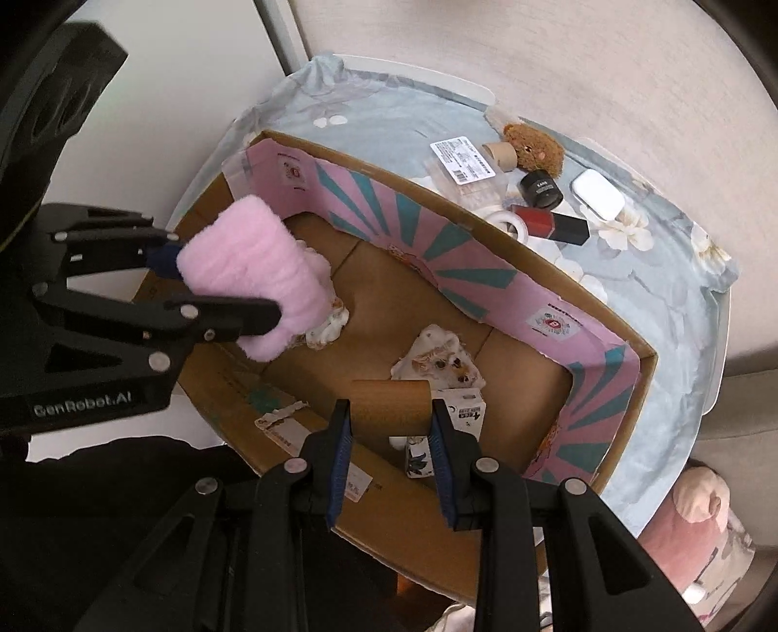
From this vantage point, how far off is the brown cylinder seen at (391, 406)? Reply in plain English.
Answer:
Along the camera's viewing axis, the brown cylinder seen at (391, 406) is 4.4 in out.
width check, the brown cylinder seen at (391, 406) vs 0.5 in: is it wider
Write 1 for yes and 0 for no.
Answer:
1
